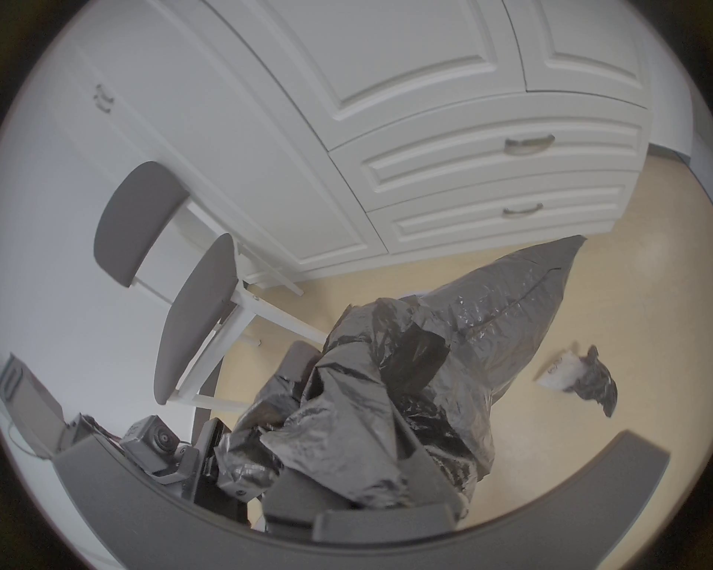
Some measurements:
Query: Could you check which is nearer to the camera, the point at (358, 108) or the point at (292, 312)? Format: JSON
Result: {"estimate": "point at (358, 108)"}
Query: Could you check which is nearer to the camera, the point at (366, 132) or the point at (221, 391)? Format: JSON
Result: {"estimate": "point at (366, 132)"}
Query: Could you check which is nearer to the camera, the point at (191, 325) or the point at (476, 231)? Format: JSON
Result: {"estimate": "point at (191, 325)"}
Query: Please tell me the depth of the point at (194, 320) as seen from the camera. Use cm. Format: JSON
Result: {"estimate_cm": 28.6}
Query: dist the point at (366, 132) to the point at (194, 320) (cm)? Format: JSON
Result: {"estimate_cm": 47.6}
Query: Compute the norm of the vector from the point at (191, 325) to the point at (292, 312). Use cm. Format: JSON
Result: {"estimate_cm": 56.2}
